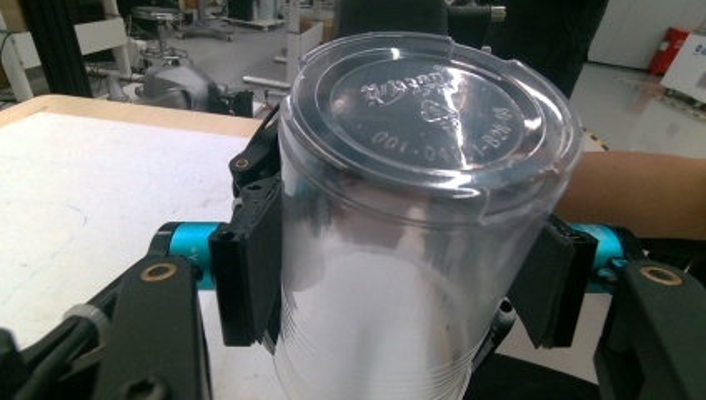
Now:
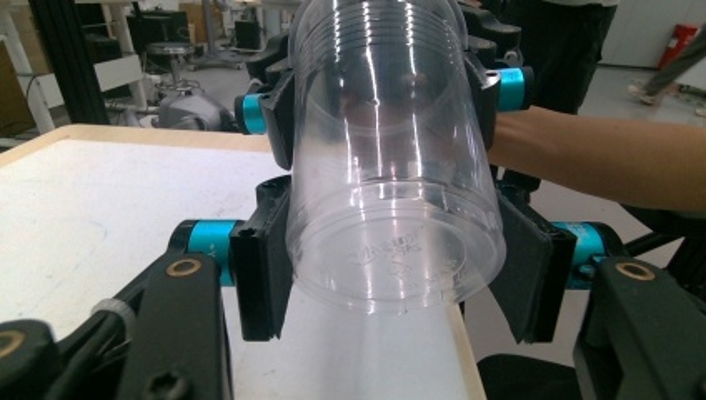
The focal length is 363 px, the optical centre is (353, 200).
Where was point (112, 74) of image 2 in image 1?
[94, 36]
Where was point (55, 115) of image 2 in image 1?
[32, 77]
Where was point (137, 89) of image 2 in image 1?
[121, 54]
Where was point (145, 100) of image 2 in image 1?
[129, 67]
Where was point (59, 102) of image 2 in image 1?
[35, 63]
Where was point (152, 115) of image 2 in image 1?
[136, 84]
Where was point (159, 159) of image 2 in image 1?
[143, 140]
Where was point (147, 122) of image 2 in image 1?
[131, 91]
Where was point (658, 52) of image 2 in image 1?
[649, 54]
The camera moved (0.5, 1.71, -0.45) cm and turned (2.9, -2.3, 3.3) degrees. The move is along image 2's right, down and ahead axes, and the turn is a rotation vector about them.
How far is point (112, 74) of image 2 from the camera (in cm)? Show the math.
Same point in image 1: (94, 36)
Lens distortion: small
Without the rotation = (94, 36) rotated by (-2.9, 2.3, -3.3) degrees = (112, 76)
Parallax in y = 76 - 74 = 2 px, too small to triangulate
Estimated depth ~ 216.7 cm
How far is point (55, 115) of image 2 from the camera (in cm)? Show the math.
Same point in image 1: (32, 77)
Lens distortion: small
Without the rotation = (32, 77) rotated by (-2.9, 2.3, -3.3) degrees = (56, 118)
Parallax in y = 118 - 115 = 3 px, too small to triangulate
Estimated depth ~ 184.4 cm
